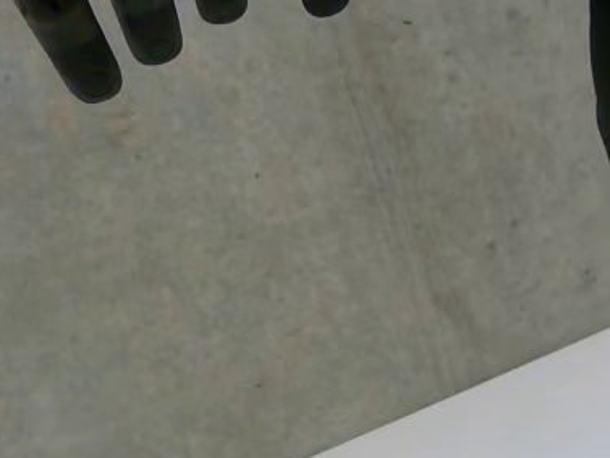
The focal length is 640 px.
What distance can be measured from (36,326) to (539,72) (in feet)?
2.045

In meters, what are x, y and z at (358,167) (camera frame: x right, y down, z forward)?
(0.060, -0.068, 0.704)

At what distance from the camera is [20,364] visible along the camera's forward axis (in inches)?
25.84

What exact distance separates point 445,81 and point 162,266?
0.374m

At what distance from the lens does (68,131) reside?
0.651m

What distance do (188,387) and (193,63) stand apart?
342 millimetres

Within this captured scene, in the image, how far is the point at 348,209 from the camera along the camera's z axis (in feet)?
2.316

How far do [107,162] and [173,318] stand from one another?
0.175 meters

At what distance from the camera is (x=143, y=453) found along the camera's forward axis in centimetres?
68.4

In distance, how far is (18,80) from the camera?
0.641m

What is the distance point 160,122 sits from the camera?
665 millimetres

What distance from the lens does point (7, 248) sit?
0.648 metres

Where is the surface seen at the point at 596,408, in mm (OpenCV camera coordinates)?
(306, 189, 646)

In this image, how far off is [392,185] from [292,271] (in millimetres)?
148

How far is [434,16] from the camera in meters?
0.708

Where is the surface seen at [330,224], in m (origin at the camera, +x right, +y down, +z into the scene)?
(0.029, -0.005, 0.704)

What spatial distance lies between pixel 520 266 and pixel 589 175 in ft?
0.468

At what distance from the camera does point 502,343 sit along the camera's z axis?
29.64 inches
